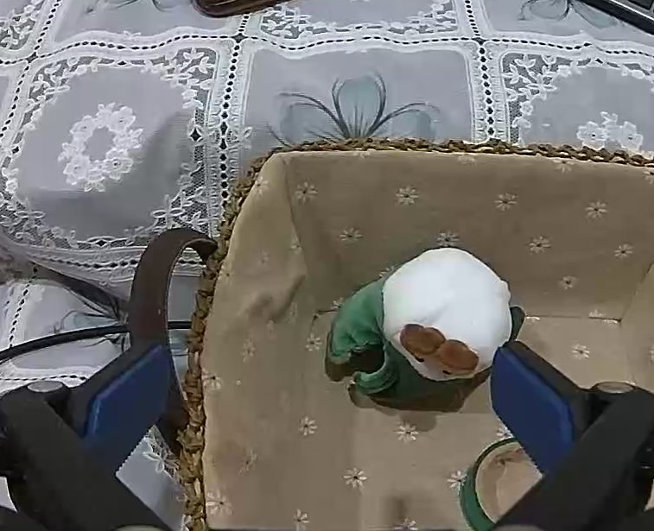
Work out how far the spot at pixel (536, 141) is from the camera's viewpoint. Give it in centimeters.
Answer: 28.4 centimeters.
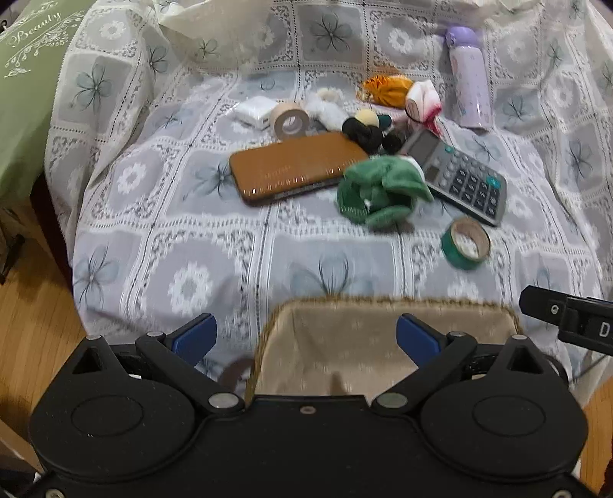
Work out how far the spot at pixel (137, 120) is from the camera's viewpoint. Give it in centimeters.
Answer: 33.5 centimeters.
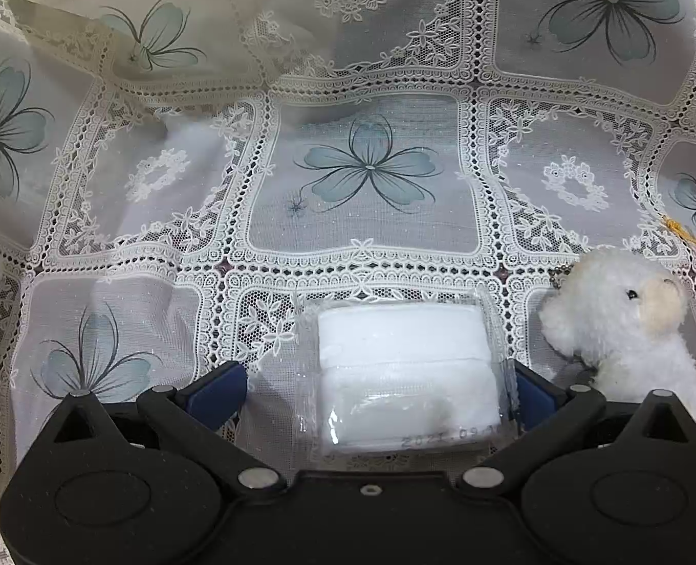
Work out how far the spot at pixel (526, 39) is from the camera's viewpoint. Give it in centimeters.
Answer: 14.1 centimeters.
